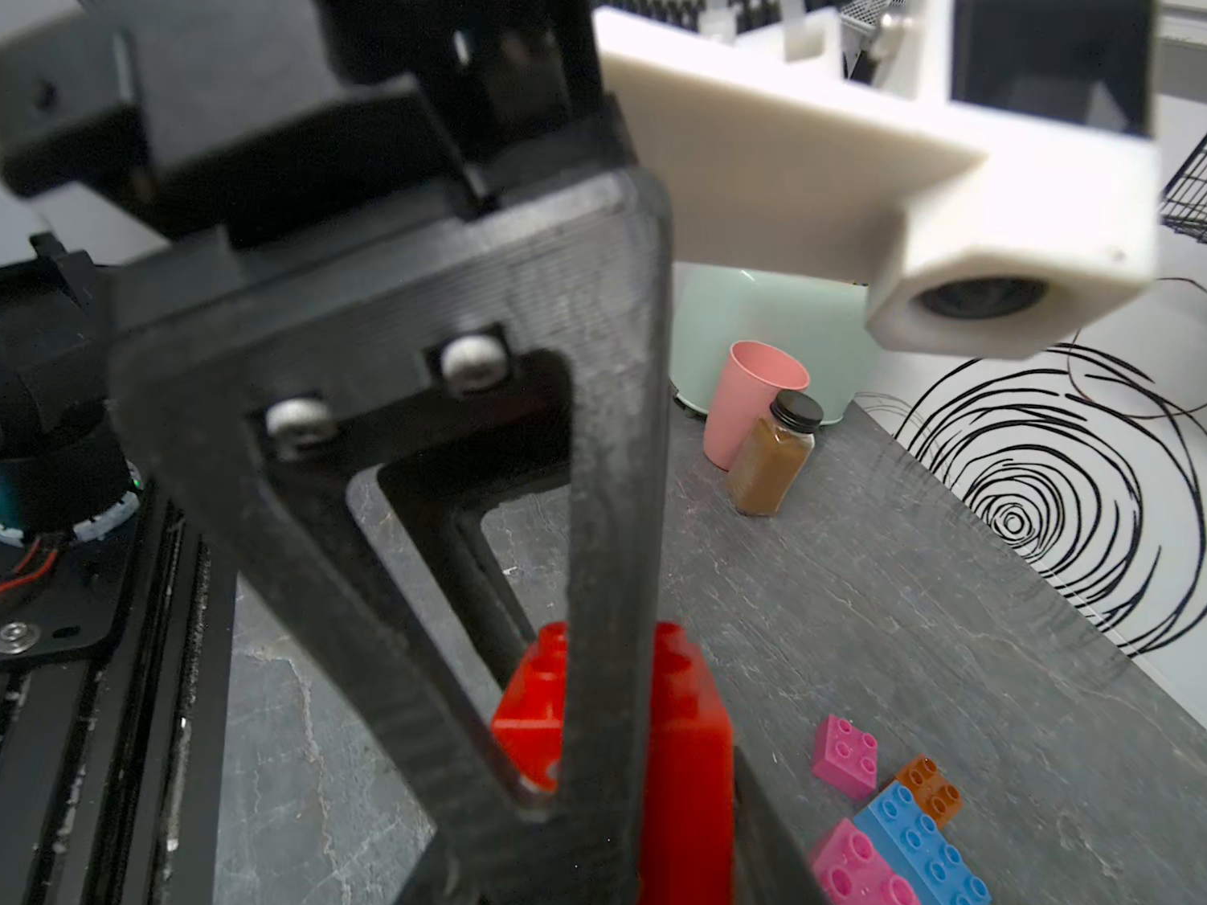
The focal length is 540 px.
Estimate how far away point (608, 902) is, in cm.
6.1
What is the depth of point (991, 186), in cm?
7.8
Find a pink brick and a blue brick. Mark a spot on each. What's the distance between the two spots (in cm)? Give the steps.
Pink brick: at (844, 748), depth ~ 32.7 cm
Blue brick: at (904, 833), depth ~ 30.0 cm
Offset across the image ~ 3.7 cm
Depth offset = 32.7 - 30.0 = 2.7 cm
Straight-line distance = sqrt(offset across the image**2 + depth offset**2) = sqrt(3.7**2 + 2.7**2) = 4.6 cm
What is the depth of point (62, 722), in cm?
25.3
